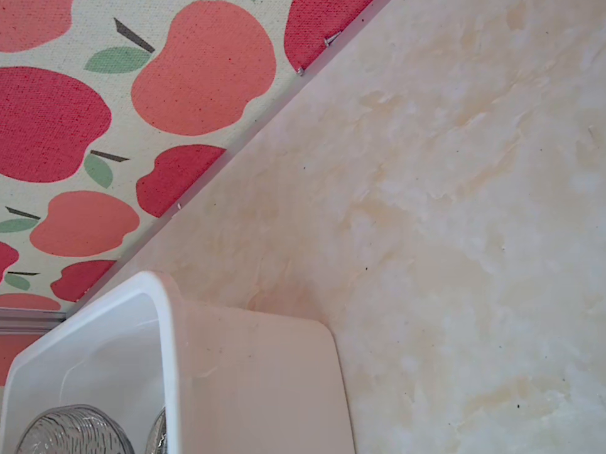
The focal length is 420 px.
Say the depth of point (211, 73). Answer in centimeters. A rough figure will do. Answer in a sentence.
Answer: Point (211, 73) sits 50 centimeters from the camera.
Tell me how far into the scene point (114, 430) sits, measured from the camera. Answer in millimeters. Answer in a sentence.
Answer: The z-distance from the camera to point (114, 430) is 305 millimeters.
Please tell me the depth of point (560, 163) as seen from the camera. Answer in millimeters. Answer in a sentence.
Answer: The depth of point (560, 163) is 278 millimeters.
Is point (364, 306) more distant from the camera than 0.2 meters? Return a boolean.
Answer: true
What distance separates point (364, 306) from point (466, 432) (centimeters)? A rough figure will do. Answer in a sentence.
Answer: The estimated distance from point (466, 432) to point (364, 306) is 12 centimeters.
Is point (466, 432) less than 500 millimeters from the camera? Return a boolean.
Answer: true
